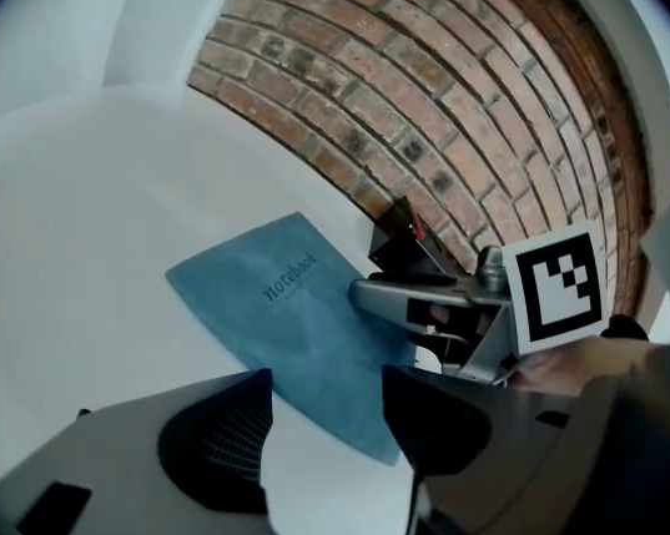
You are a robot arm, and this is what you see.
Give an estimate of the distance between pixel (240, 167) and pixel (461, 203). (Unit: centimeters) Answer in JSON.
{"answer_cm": 38.0}
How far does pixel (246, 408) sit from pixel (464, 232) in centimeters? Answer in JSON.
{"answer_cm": 44.4}
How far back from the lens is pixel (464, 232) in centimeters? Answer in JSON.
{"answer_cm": 35.2}
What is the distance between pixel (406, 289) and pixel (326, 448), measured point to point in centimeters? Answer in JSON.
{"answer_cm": 12.7}
